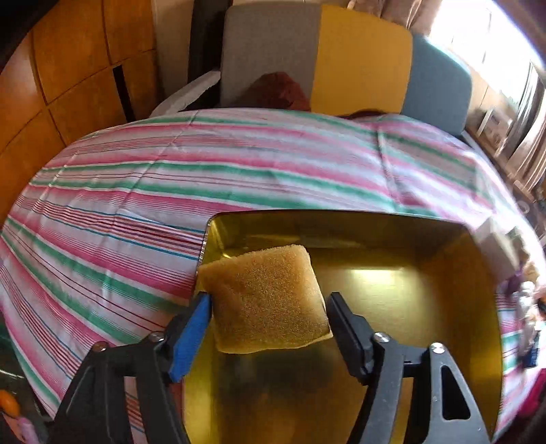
1. ok so the spot at (422, 304) and the spot at (137, 223), which one is further away from the camera in this shot
Options: the spot at (422, 304) | the spot at (137, 223)
the spot at (137, 223)
2. ok so the spot at (408, 389) and the spot at (412, 209), which one is further away from the camera in this shot
Options: the spot at (408, 389) | the spot at (412, 209)
the spot at (412, 209)
3. ok so the spot at (352, 146) and the spot at (177, 249), which one is further away from the camera in this shot
Options: the spot at (352, 146) | the spot at (177, 249)
the spot at (352, 146)
4. The spot at (272, 217) — depth?
Options: 6.5 inches | 11.2 inches
6.5 inches
5. Estimate how far the spot at (422, 304) lies from the spot at (137, 223) in the physical scene.
Options: 6.2 inches | 13.0 inches
13.0 inches
6. How far apart, point to point, are the spot at (412, 209) and the spot at (272, 217)?
Options: 14.4 inches | 8.2 inches
8.2 inches
